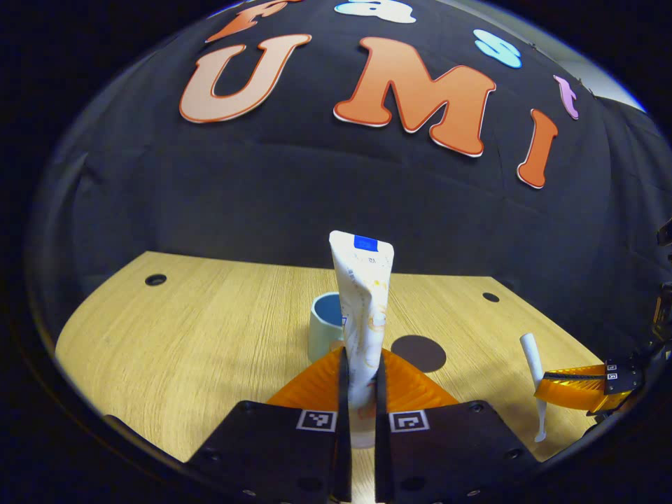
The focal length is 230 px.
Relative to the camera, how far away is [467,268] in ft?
2.053

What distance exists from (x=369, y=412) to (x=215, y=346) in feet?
1.019

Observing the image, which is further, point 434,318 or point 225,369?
point 434,318

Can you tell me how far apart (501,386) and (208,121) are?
0.858 m

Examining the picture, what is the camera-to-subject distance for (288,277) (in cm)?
54.5

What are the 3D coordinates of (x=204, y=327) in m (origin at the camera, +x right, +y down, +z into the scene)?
(-0.237, 0.148, 0.326)

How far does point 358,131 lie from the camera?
41.7cm

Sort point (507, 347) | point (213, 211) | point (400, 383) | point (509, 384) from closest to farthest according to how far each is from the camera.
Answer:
point (400, 383) < point (509, 384) < point (507, 347) < point (213, 211)

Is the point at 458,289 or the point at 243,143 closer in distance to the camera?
the point at 243,143

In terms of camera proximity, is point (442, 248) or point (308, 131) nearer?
point (308, 131)

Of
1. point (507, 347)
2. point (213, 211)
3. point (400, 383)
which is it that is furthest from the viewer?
point (213, 211)

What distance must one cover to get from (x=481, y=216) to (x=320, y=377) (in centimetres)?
63.2

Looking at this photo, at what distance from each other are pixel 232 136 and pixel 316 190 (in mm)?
251

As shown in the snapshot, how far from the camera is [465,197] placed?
0.499 m

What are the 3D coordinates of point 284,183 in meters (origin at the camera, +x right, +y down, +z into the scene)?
(-0.117, -0.172, 0.471)

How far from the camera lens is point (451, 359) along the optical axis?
0.317m

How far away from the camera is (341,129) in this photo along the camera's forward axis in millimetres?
412

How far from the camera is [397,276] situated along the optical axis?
61.2 cm

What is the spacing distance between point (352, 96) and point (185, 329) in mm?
608

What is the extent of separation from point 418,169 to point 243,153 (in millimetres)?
403

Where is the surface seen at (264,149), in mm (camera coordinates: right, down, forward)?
(-160, -253, 426)

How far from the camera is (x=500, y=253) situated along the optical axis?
1.966ft

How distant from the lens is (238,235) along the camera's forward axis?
1.734 feet
